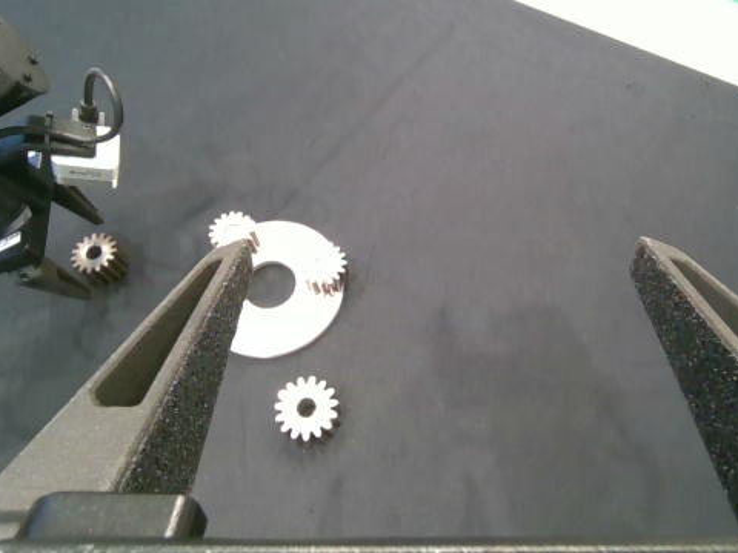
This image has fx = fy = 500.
(1) From the camera, how far is point (x=574, y=510) (centimeters)? Digits only.
Solution: 38.0
(2) What's the straight distance from point (x=126, y=254) over to point (x=574, y=510) (centimeters)? Digits only.
Solution: 46.9
(3) Could you figure out which of point (x=643, y=407) and point (x=402, y=96) is farther away?
Solution: point (x=402, y=96)
(4) Relative to the camera, is point (x=60, y=284) nearer than point (x=126, y=254)? Reply YES or NO.
Solution: YES
(5) How distant is point (x=643, y=407) from point (x=611, y=158) (centimeters)? Digits only.
Solution: 27.0
(6) Not the pixel distance, the real one: how far is point (x=535, y=257) from point (x=60, y=284) (centimeters)? Digits only.
Solution: 42.8
(7) Find the distance between point (x=611, y=158) and the camera. (Unit: centimeters) Digits only.
Solution: 52.9
(8) Tell me the distance between the camera and point (x=535, y=257). (Unit: centimeters) Digits only.
Solution: 48.2
